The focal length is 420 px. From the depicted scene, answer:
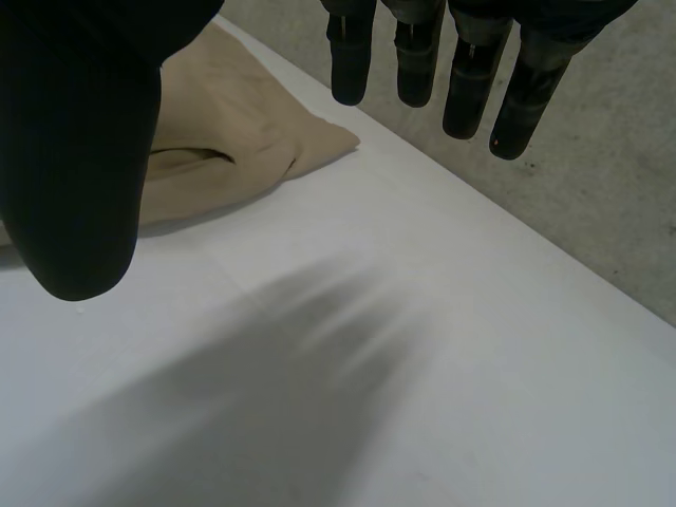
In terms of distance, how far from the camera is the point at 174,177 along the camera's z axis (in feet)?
0.859

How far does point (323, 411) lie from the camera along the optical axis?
193 millimetres

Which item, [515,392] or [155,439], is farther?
[515,392]

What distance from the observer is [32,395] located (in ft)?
0.479

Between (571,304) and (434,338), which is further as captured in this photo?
(571,304)

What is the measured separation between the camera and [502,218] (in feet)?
1.985

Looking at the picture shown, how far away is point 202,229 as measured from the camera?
0.838 feet

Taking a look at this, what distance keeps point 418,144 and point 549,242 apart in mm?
263

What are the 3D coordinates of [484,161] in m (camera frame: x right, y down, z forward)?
(0.239, -0.142, 0.663)

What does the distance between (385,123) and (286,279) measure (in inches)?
21.72

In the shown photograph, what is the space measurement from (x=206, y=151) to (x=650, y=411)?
410mm

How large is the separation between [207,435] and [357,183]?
0.315 m

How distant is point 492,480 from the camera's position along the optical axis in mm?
205

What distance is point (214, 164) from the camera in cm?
29.6

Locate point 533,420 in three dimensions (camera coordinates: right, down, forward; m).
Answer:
(0.124, 0.106, 0.256)

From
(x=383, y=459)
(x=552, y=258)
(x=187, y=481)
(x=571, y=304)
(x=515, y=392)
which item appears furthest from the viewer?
(x=552, y=258)

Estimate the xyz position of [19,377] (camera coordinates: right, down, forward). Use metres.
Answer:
(-0.114, 0.046, 0.149)

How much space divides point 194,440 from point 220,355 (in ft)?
0.138

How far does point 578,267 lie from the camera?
588mm

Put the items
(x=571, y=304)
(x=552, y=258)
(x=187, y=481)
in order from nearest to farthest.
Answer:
(x=187, y=481), (x=571, y=304), (x=552, y=258)

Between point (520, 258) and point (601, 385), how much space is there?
190 millimetres

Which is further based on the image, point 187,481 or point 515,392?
point 515,392

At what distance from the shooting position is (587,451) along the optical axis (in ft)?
0.845
